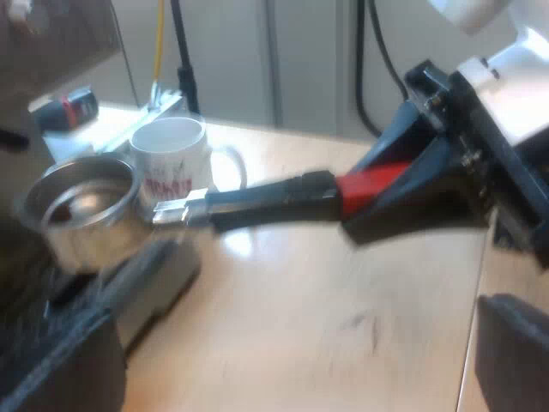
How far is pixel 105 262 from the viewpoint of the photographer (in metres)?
0.273

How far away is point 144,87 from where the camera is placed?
1.138m

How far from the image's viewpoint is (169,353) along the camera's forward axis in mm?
435

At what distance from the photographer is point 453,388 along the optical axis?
15.58 inches

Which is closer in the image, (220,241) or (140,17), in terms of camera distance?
(220,241)

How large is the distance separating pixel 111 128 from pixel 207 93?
64.6 centimetres

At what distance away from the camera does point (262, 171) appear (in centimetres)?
65.9

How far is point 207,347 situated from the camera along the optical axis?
0.438 metres

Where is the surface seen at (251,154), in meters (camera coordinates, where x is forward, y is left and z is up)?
(0.693, 0.040, 0.086)

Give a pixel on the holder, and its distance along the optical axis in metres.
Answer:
(81,206), 0.285 metres

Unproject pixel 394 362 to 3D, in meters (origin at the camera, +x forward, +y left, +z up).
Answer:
(0.417, -0.090, -0.114)

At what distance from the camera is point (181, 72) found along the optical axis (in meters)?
1.076

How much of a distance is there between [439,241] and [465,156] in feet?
0.977

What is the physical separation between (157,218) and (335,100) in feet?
3.773

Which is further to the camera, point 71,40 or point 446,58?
point 446,58

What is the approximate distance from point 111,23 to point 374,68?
42.14 inches

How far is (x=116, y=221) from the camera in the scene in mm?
261

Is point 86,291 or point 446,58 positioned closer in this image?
point 86,291
